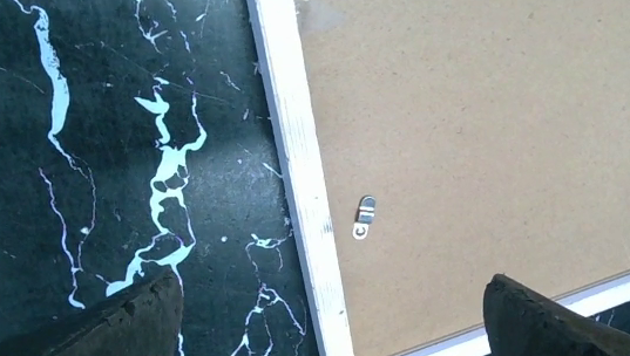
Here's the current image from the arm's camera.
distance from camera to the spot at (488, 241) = 11.0 inches
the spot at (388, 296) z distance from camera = 10.7 inches
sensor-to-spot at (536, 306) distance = 4.2 inches
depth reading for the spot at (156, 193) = 9.1 inches
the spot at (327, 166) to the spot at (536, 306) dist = 5.6 inches
